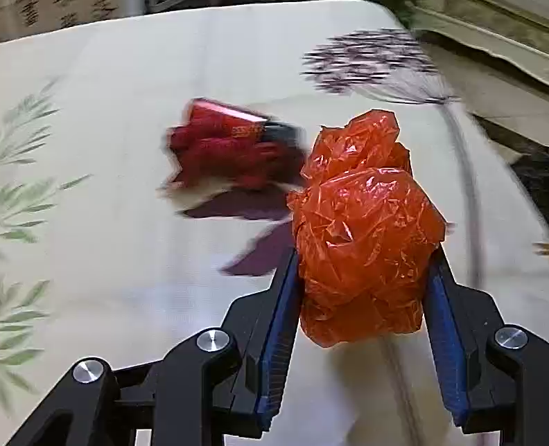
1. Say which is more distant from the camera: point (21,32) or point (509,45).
point (509,45)
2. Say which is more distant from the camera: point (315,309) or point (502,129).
point (502,129)
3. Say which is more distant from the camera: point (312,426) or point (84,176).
point (84,176)
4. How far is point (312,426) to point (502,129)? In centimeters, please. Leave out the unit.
132.6
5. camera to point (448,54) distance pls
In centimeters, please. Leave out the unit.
149.9
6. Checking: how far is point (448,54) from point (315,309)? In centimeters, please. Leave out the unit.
169.2
